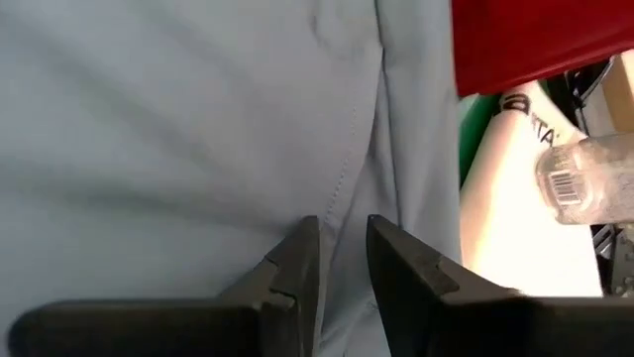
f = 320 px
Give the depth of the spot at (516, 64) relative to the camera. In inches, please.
8.6
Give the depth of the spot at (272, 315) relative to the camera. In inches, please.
1.6
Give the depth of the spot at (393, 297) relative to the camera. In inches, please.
3.5
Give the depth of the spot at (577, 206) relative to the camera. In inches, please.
11.4
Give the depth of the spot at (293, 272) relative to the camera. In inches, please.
2.6
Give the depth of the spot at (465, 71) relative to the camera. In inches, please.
10.0
